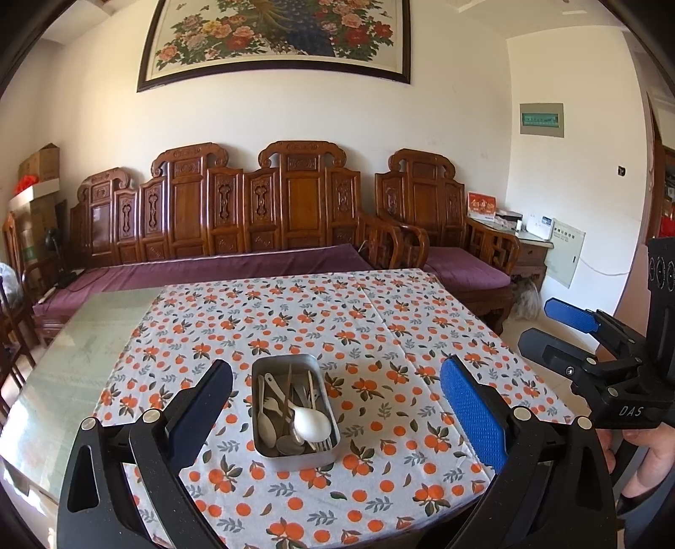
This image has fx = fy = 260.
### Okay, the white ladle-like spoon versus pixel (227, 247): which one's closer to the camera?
The white ladle-like spoon.

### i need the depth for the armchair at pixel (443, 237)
~5.5 feet.

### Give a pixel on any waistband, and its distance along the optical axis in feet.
Waistband not found.

